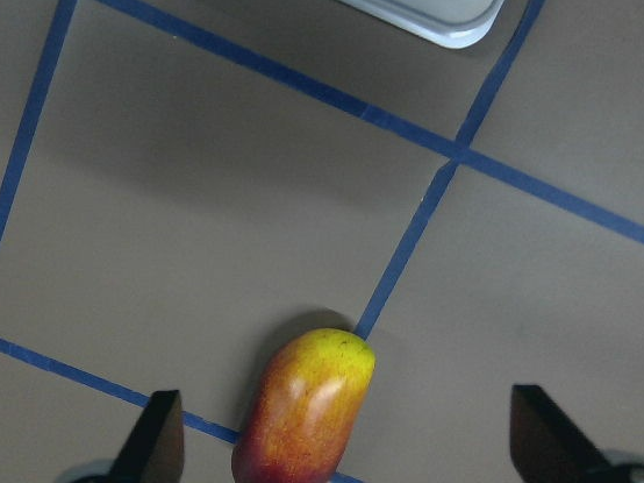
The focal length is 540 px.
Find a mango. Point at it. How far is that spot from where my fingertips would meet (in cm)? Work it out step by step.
Where the fingertips would meet: at (342, 399), depth ≈ 16.0 cm
Mango: at (314, 383), depth ≈ 29.9 cm
Forward = object depth - fingertip depth = 29.9 - 16.0 = 13.9 cm
Right of the fingertips ≈ -0.5 cm
Down from the fingertips ≈ 4.1 cm
Total distance = √(forward² + right² + down²) = √(13.9² + (-0.5)² + 4.1²) = 14.5 cm
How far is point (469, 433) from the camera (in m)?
0.358
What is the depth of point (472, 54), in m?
0.302
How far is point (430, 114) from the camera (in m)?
0.311
